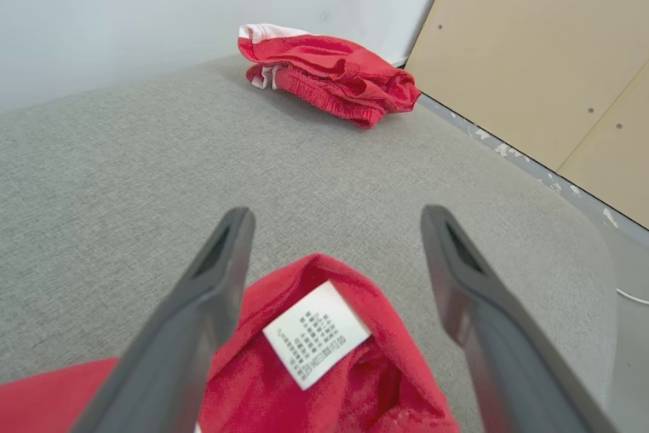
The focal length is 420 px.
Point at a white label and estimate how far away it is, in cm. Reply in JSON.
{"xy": [314, 332], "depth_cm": 14.2}
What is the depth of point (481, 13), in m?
1.064
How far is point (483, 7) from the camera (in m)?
1.057
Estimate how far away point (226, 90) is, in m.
0.428
